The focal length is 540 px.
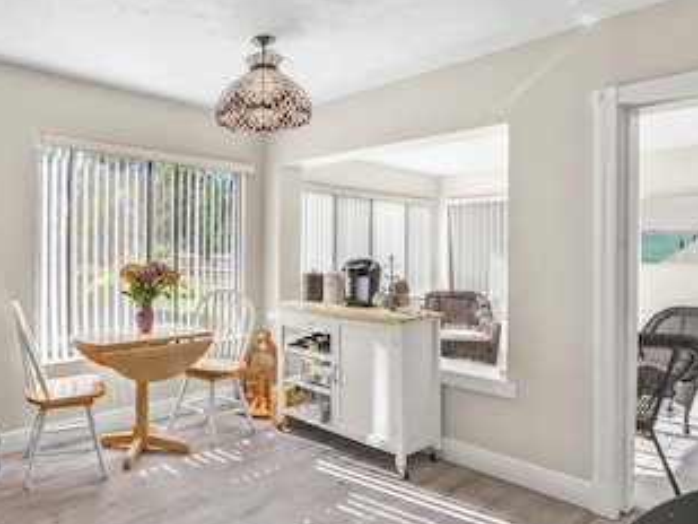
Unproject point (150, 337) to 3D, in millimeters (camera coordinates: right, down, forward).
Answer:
(-1189, 447, 3021)

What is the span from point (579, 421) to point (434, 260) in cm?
421

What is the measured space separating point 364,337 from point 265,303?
133 cm

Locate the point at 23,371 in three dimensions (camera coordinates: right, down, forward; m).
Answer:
(-1.91, 0.65, 2.82)

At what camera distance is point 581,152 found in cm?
302

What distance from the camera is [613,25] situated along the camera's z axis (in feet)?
9.67

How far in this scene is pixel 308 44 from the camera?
116 inches

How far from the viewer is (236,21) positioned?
255cm

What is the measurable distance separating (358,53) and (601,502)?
2548mm

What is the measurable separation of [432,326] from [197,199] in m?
1.89

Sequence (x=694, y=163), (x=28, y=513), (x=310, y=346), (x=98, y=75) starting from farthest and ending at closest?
(x=694, y=163), (x=310, y=346), (x=98, y=75), (x=28, y=513)

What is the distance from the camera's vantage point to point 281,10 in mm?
2509

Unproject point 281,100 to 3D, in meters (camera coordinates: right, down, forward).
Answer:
(-0.34, -0.74, 2.46)

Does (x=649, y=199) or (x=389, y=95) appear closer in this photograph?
(x=389, y=95)

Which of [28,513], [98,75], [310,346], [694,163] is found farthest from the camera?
[694,163]

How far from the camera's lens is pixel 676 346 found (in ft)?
11.9

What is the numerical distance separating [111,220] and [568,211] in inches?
105

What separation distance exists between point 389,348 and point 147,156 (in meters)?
2.02

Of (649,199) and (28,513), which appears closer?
(28,513)

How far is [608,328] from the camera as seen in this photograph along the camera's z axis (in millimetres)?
2938

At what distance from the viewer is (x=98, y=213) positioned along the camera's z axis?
10.9ft

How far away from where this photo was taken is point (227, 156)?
4148mm

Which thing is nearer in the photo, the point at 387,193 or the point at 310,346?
the point at 310,346
